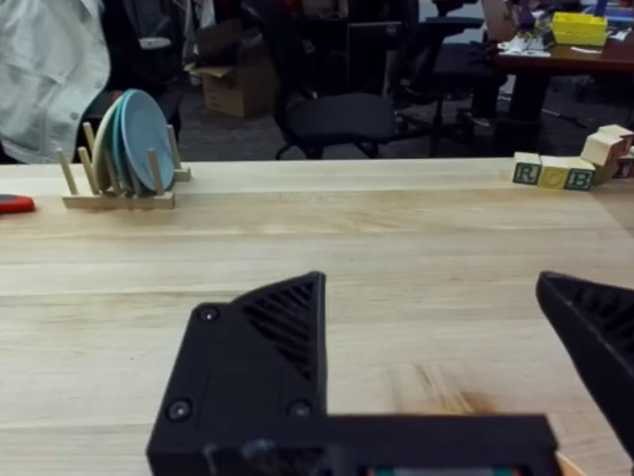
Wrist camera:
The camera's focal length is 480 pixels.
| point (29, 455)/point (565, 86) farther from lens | point (565, 86) |
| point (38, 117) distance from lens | 1247mm |
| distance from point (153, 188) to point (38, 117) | 905mm |
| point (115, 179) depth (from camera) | 539mm |
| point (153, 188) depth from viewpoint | 553mm |
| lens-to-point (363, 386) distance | 356mm |
